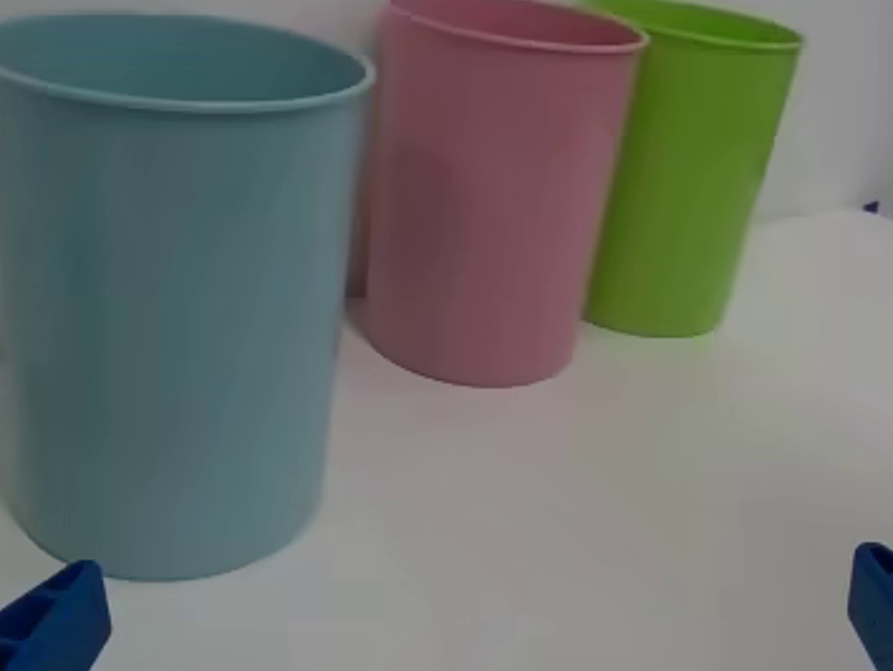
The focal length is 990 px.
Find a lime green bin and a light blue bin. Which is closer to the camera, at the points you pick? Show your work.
Lime green bin: at (689, 157), depth ≈ 65.9 cm
Light blue bin: at (165, 286), depth ≈ 37.4 cm
Depths: 37.4 < 65.9
Closer: light blue bin
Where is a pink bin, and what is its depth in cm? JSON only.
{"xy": [493, 185], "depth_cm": 56.8}
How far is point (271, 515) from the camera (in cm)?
45.0
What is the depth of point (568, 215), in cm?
59.3
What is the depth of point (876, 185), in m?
1.055
